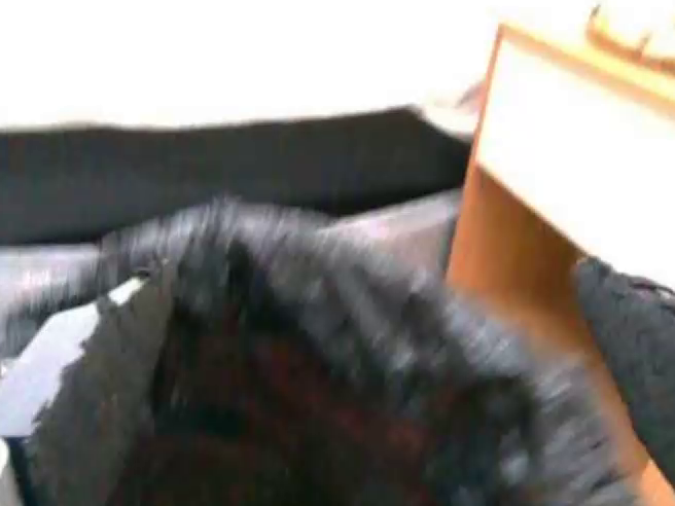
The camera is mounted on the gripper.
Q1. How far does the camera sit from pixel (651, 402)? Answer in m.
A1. 0.099 m

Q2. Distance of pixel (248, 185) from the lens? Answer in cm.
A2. 69.4 cm

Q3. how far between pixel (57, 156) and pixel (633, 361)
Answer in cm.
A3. 63.3 cm

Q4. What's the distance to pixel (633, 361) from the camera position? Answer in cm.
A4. 10.4 cm

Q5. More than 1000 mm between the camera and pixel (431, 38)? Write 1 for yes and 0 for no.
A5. 0

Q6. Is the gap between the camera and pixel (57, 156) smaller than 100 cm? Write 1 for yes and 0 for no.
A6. 1

